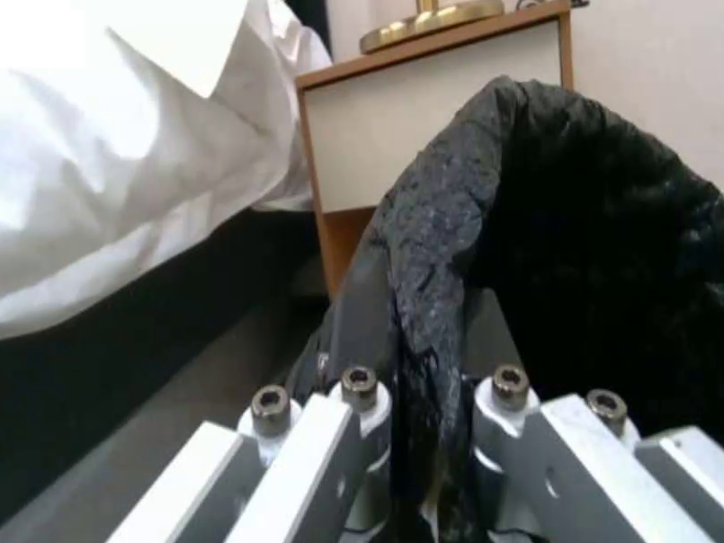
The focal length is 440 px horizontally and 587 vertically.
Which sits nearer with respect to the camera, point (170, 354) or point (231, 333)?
point (170, 354)

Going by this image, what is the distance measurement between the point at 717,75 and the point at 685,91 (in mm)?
45

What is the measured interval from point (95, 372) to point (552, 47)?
58.1 cm

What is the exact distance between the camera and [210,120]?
1.714 feet

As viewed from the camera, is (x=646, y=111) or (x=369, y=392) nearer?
(x=369, y=392)

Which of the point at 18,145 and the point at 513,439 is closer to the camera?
the point at 513,439

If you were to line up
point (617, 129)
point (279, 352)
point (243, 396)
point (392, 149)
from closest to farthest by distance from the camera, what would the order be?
point (617, 129), point (392, 149), point (243, 396), point (279, 352)

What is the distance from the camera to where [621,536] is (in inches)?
2.36

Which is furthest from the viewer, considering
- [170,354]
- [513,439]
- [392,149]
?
[392,149]

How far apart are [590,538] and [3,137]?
435 millimetres

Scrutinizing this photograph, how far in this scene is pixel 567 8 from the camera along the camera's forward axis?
0.505 meters

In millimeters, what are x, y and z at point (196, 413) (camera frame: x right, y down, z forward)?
(-236, 153, 629)

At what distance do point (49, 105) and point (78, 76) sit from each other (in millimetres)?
39

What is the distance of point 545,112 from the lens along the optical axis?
0.508ft

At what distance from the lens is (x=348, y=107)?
64.8 centimetres

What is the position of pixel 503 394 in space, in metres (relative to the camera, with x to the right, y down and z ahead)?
(0.028, 0.019, 0.087)

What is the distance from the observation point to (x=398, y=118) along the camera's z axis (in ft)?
2.037

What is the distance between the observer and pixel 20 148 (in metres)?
0.355

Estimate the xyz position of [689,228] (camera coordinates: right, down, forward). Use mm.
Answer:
(136, -13, 177)

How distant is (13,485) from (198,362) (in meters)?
0.258

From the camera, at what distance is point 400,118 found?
2.034ft

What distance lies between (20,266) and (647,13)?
90.4 centimetres

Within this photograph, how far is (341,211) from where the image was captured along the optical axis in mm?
701
